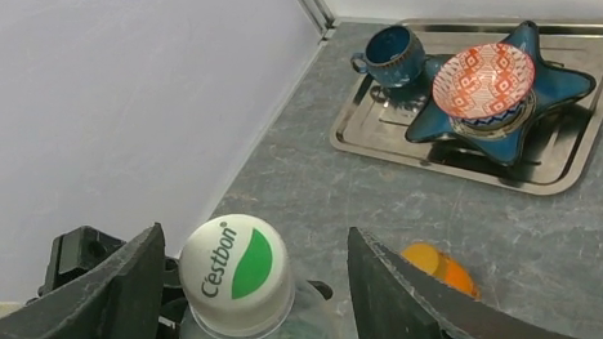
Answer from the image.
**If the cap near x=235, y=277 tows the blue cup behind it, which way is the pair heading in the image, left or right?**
Left

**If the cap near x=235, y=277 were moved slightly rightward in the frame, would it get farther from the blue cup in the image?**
No

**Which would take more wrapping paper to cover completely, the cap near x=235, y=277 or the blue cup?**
The blue cup

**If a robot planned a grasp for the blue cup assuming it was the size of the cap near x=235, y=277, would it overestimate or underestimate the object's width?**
Underestimate

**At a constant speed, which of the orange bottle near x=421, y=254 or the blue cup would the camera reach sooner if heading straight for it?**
The orange bottle

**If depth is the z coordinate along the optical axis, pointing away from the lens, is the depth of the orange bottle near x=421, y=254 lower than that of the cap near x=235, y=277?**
No

